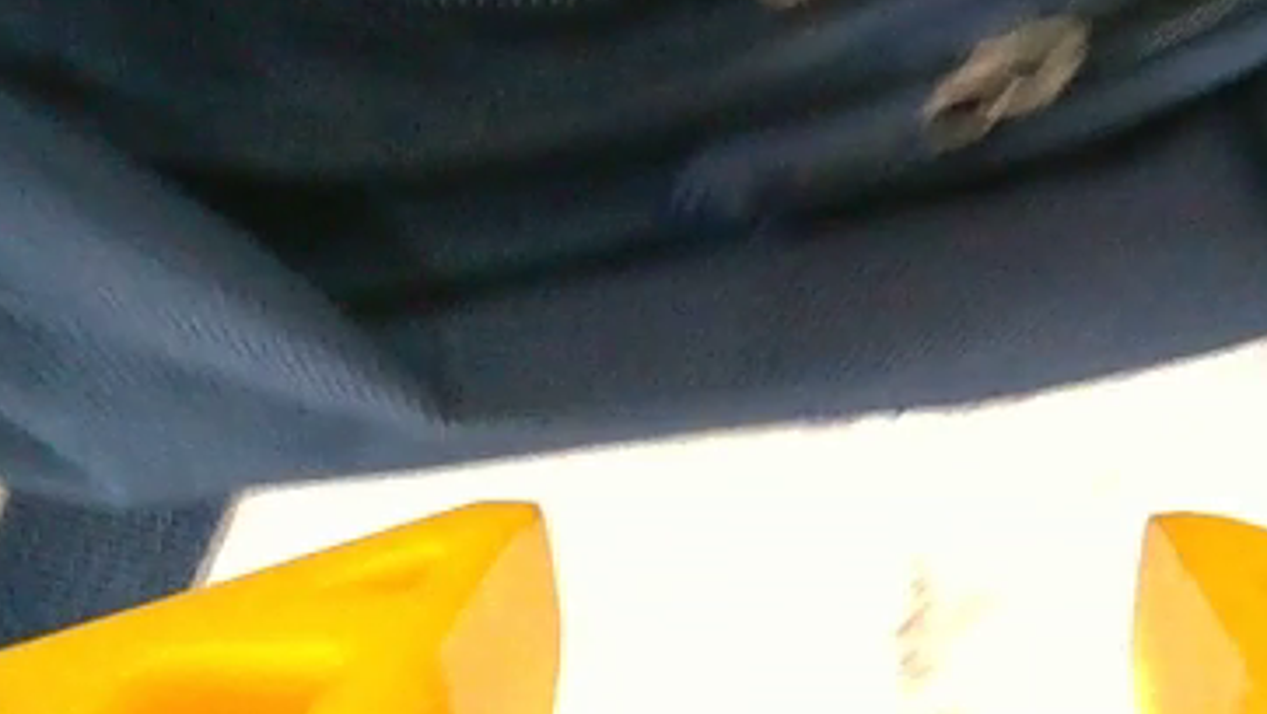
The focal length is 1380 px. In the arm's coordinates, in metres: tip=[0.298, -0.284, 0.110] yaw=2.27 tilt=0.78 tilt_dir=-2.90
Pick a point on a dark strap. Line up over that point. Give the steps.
Dark strap: at (64, 565)
Where the gripper would land: (560, 482)
Offset right in the image ~ -0.060 m
Offset up in the image ~ -0.009 m
Image right, in the arm's axes = (cos(yaw), sin(yaw)) = (cos(2.27), sin(2.27)) = (-0.644, 0.765)
Image up, in the arm's axes = (-sin(yaw), cos(yaw)) = (-0.765, -0.644)
Move = offset right * image right + offset up * image up = -0.060 * (-0.644, 0.765) + (-0.009) * (-0.765, -0.644) = (0.046, -0.040) m
Target = tip + move = (0.298, -0.284) + (0.046, -0.040) = (0.344, -0.324) m
Distance to move = sqrt(0.046**2 + (-0.040)**2) = 0.061 m
Lined up before moving (within 0.02 m)? 0.061 >= 0.02, so no
